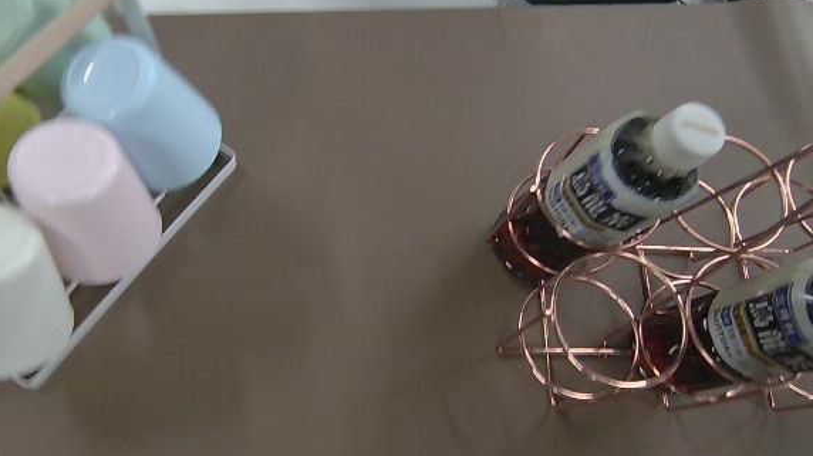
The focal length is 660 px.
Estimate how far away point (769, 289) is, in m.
0.373
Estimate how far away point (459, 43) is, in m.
0.591
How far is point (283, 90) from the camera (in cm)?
56.8
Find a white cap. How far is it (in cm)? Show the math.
Location: (688, 135)
Edge pixels: (669, 113), (703, 161)
Size in pixels = √((703 − 669)² + (161 − 113)²) = 59 px
Real size ≈ 2.9 cm
Depth = focal length × real size ÷ size in pixels = 660 × 2.9 ÷ 59 = 32.4 cm
